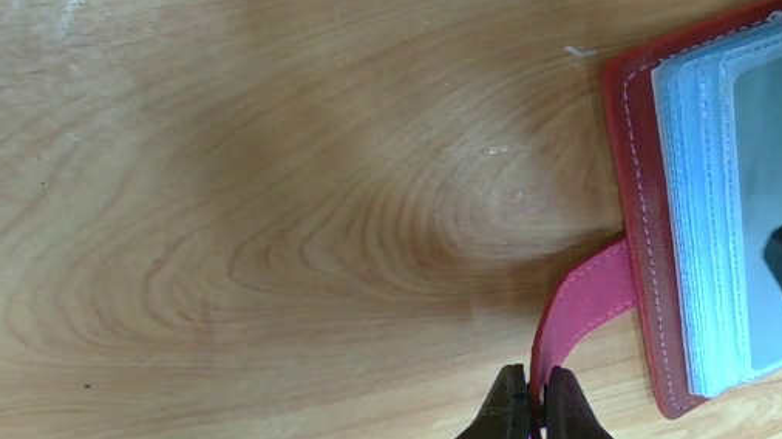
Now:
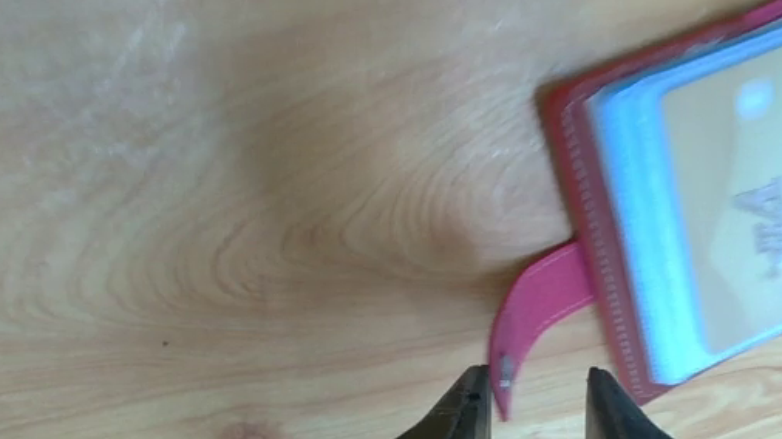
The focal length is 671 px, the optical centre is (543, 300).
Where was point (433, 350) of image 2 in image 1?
[416, 378]
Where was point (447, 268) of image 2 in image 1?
[432, 287]
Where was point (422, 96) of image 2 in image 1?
[400, 83]
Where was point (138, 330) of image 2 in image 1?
[51, 372]
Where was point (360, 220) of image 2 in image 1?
[326, 234]
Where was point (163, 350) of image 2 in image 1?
[85, 393]
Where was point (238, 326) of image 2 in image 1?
[179, 363]
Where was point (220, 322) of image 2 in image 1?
[155, 358]
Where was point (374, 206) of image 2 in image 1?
[342, 218]
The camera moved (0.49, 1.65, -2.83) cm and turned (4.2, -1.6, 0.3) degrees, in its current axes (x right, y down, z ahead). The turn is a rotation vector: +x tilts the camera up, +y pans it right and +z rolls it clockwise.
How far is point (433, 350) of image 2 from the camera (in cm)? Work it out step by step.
Same point in image 1: (416, 378)
Lens distortion: small
Corrected for the turn = (416, 378) rotated by (-4.2, 1.6, -0.3) degrees = (435, 428)
Shift in y = 428 − 350 = 78 px
Pixels from centre = 428 − 300 = 128 px
Depth = (focal length × move down − pixels from centre × move ahead) ÷ shift = (671 × 1.65 − 128 × (-2.83)) ÷ 78 = (1107.15 − (-362.24)) ÷ 78 = 1469.39 ÷ 78 = 18.8 cm
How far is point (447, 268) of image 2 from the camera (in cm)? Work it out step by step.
Same point in image 1: (432, 287)
Lens distortion: small
Corrected for the turn = (432, 287) rotated by (-4.2, 1.6, -0.3) degrees = (451, 337)
Shift in y = 337 − 268 = 69 px
Pixels from centre = 337 − 300 = 37 px
Depth = (focal length × move down − pixels from centre × move ahead) ÷ shift = (671 × 1.65 − 37 × (-2.83)) ÷ 69 = (1107.15 − (-104.71)) ÷ 69 = 1211.86 ÷ 69 = 17.6 cm
